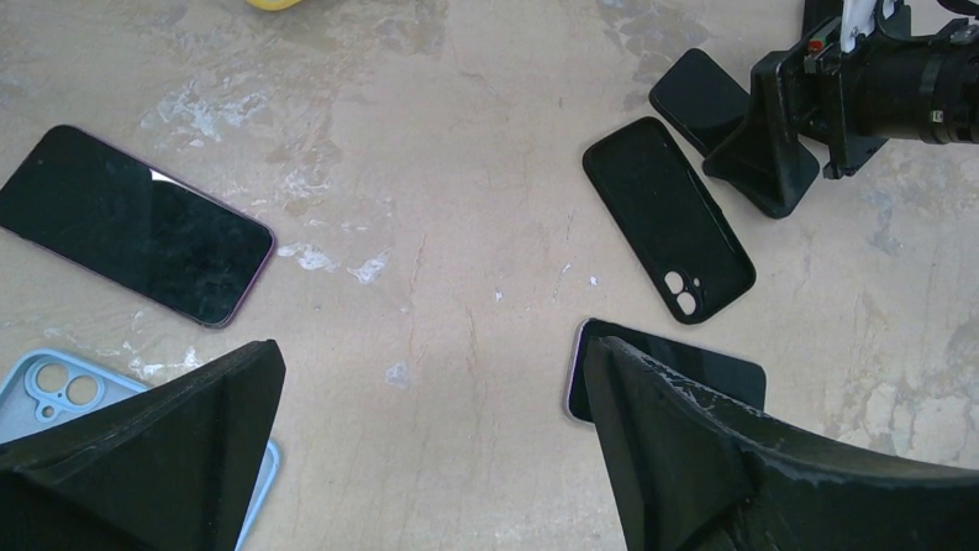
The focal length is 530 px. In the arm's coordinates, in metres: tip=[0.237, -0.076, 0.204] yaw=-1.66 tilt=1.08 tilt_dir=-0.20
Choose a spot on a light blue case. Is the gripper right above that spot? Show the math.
Light blue case: pixel (45, 383)
Going straight down, the gripper lands at: (385, 371)
Offset right in the image ≈ -0.187 m
Offset up in the image ≈ -0.010 m
Image right, in the arm's axes = (cos(yaw), sin(yaw)) = (cos(-1.66), sin(-1.66)) = (-0.089, -0.996)
Image up, in the arm's axes = (-sin(yaw), cos(yaw)) = (0.996, -0.089)
Move = offset right * image right + offset up * image up = -0.187 * (-0.089, -0.996) + (-0.010) * (0.996, -0.089) = (0.007, 0.187) m
Goal = tip + move = (0.237, -0.076) + (0.007, 0.187) = (0.244, 0.111) m
Distance to move = sqrt(0.007^2 + 0.187^2) = 0.187 m
Lined up (within 0.02 m)? 0.187 >= 0.02, so no
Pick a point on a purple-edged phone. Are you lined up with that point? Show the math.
Purple-edged phone: pixel (130, 224)
Going straight down, the gripper lands at: (385, 371)
Offset right in the image ≈ -0.154 m
Offset up in the image ≈ 0.083 m
Image right, in the arm's axes = (cos(yaw), sin(yaw)) = (cos(-1.66), sin(-1.66)) = (-0.089, -0.996)
Image up, in the arm's axes = (-sin(yaw), cos(yaw)) = (0.996, -0.089)
Move = offset right * image right + offset up * image up = -0.154 * (-0.089, -0.996) + 0.083 * (0.996, -0.089) = (0.096, 0.146) m
Goal = tip + move = (0.237, -0.076) + (0.096, 0.146) = (0.333, 0.070) m
Distance to move = sqrt(0.096^2 + 0.146^2) = 0.175 m
Lined up (within 0.02 m)? 0.175 >= 0.02, so no
